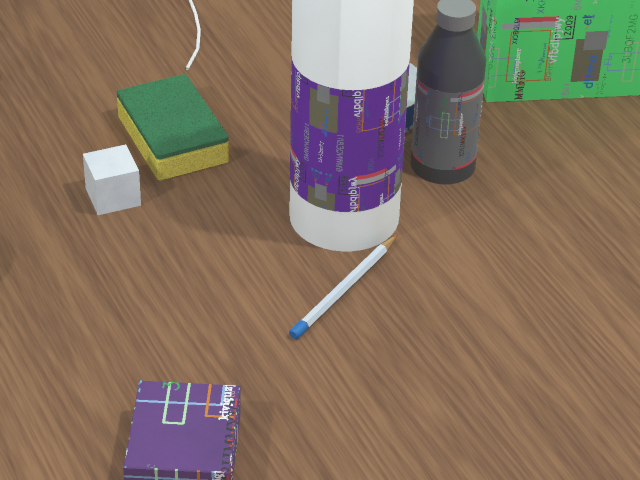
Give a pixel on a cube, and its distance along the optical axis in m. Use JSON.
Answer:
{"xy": [112, 179], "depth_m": 1.354}

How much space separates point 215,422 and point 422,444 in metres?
0.146

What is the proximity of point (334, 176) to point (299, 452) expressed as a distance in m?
0.227

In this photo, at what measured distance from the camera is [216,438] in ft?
3.781

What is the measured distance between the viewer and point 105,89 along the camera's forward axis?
1.502 m

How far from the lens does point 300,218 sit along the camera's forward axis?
1346 millimetres

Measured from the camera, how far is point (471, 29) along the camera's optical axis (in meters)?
1.339

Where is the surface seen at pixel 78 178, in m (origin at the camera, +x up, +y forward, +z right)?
(0.050, 1.407, -0.198)

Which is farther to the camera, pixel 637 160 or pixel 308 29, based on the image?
pixel 637 160

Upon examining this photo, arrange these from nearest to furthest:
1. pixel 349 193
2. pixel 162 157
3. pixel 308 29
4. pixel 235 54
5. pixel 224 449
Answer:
pixel 224 449 → pixel 308 29 → pixel 349 193 → pixel 162 157 → pixel 235 54

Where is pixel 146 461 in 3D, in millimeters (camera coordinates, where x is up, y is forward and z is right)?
(-147, 1136, -115)

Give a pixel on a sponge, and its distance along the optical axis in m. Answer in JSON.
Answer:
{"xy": [172, 127], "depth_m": 1.415}

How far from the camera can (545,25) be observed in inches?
57.15

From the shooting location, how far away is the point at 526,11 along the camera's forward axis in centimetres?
144.0

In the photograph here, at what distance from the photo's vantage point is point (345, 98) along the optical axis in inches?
49.17

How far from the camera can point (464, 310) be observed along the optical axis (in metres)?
1.296

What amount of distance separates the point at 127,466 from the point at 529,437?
282 millimetres

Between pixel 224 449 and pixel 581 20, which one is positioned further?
pixel 581 20

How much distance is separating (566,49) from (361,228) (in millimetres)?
274
